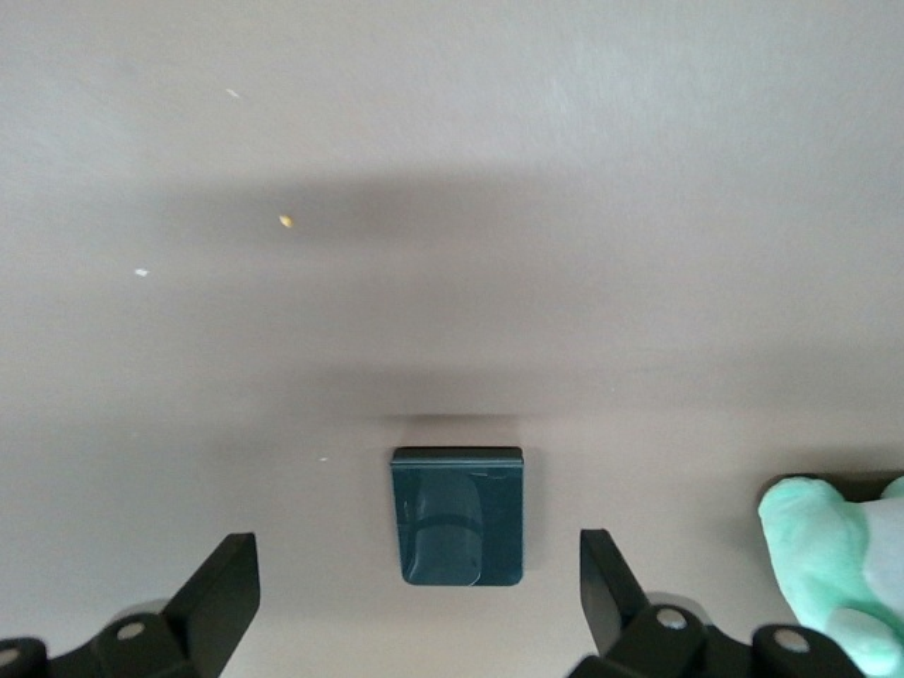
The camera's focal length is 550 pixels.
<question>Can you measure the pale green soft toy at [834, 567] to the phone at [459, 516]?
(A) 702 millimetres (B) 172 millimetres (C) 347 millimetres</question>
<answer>(B)</answer>
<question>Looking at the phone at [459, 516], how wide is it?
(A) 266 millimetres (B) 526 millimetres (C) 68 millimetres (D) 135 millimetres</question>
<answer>(C)</answer>
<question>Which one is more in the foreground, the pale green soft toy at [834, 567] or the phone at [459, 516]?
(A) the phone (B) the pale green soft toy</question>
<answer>(B)</answer>
